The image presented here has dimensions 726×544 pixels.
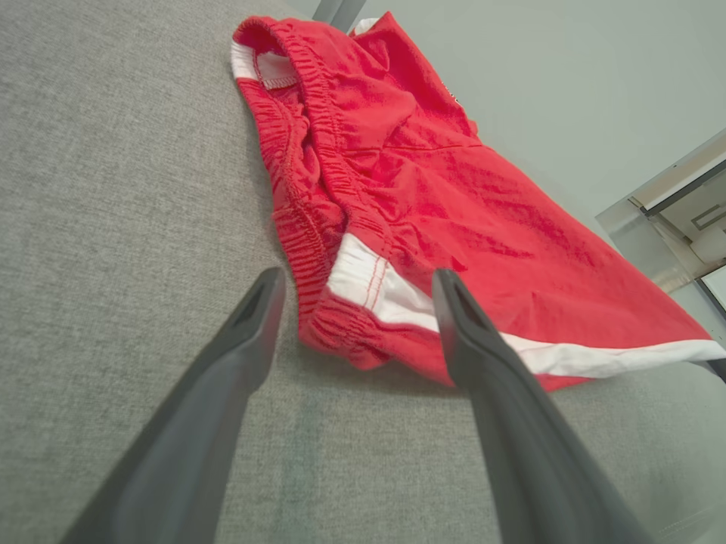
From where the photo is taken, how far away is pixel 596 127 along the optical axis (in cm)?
89.9

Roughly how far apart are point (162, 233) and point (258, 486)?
3.69 inches

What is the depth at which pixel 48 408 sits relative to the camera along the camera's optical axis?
9.5 centimetres

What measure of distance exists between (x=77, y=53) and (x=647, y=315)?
0.369 m

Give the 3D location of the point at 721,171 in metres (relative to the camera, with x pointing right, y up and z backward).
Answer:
(3.459, 0.965, -3.533)

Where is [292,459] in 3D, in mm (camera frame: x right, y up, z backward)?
(-25, -65, -129)

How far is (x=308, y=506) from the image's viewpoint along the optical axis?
0.413 ft

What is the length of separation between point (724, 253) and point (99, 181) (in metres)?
5.227

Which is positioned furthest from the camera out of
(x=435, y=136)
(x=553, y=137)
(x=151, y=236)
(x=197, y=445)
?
(x=553, y=137)

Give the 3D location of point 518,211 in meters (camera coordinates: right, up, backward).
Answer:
(0.118, 0.046, -0.284)

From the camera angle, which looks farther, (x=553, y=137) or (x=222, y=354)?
(x=553, y=137)

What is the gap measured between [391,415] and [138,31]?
0.733ft

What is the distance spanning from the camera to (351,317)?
0.468 feet

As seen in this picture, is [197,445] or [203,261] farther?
[203,261]

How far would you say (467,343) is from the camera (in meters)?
0.082

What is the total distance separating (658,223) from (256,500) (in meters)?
5.058

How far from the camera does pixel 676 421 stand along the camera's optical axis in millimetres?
347

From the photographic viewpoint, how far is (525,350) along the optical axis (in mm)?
208

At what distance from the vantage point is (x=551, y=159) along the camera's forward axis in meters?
0.966

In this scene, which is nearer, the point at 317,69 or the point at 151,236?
the point at 151,236

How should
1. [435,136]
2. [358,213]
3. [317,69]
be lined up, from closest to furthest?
[358,213] → [317,69] → [435,136]

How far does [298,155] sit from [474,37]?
69.7cm

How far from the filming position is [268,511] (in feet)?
0.389
